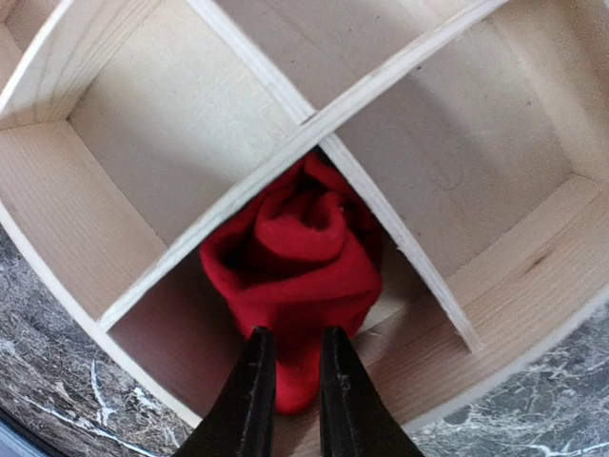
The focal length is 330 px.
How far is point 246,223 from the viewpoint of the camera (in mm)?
72

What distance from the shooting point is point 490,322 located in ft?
0.27

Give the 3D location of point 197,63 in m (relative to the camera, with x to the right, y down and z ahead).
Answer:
(-0.033, -0.056, 0.097)

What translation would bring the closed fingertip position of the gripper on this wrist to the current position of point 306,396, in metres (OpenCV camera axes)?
(0.003, 0.026, 0.018)

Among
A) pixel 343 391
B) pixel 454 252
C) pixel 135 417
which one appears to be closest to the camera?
pixel 343 391

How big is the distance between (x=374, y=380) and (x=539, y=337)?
0.178 ft

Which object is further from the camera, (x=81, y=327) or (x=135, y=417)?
(x=135, y=417)

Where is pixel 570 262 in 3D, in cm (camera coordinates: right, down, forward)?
(8.1, 1.0, 7.2)

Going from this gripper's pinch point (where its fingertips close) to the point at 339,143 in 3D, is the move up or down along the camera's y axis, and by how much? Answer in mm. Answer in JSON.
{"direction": "up", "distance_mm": 48}

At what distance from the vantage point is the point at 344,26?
90 mm

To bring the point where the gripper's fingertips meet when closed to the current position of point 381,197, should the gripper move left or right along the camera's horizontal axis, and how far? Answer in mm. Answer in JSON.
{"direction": "right", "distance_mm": 17}

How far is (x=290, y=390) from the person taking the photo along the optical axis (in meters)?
0.10

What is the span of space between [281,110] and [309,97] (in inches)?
0.40

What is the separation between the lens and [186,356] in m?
0.09

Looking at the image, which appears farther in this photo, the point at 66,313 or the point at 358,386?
the point at 66,313

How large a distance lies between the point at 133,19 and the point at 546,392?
26.7cm

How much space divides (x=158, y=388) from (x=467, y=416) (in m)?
0.16

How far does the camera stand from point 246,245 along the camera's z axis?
7.3 centimetres

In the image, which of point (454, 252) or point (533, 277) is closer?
point (533, 277)

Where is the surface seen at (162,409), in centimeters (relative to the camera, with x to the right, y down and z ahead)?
(-7.7, 10.5, 15.9)

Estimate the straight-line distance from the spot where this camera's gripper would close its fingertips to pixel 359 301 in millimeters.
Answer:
20

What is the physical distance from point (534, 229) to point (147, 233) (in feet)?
0.46

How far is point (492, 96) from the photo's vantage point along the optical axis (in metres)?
0.09

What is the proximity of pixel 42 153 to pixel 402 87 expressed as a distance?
12.3 centimetres

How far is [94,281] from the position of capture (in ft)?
0.26

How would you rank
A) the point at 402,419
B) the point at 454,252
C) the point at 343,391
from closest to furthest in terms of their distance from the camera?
the point at 343,391 < the point at 402,419 < the point at 454,252

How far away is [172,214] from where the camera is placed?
0.378 feet
